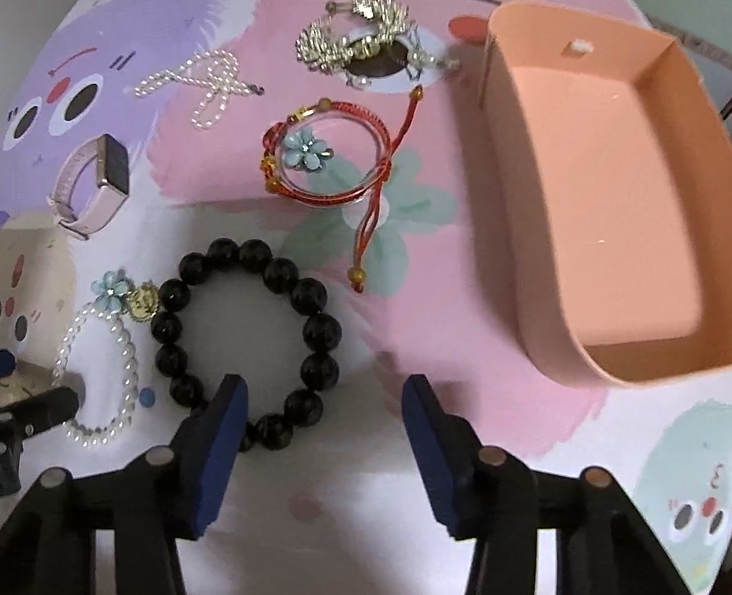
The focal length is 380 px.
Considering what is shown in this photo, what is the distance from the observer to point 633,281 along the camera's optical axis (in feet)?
0.473

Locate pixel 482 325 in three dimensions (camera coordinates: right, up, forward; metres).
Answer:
(0.048, -0.012, 0.150)

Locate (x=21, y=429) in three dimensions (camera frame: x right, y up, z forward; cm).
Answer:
(-14.9, -6.1, 10.6)

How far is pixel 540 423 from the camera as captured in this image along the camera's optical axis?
0.138 m

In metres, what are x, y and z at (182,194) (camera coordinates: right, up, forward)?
(-0.098, 0.055, 0.180)

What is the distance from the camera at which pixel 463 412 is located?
0.142 meters

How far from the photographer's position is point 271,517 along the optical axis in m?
0.138

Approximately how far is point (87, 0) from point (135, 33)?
24.0cm

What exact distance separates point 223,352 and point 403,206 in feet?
0.338

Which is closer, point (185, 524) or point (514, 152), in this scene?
point (185, 524)

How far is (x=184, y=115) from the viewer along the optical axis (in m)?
0.194

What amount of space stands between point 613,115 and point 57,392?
1.092ft

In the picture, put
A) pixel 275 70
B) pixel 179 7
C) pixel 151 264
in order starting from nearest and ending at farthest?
1. pixel 151 264
2. pixel 275 70
3. pixel 179 7

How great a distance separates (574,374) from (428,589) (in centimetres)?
10.7

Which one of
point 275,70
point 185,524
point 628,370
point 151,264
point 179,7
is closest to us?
point 185,524

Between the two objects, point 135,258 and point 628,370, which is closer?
point 628,370

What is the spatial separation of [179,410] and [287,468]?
58 mm

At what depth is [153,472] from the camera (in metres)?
0.066

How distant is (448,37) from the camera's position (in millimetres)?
189

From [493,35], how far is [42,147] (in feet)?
1.124

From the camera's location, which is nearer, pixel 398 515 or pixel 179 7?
pixel 398 515

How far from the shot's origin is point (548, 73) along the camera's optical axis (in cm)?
17.2

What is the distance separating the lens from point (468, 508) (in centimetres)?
7.0
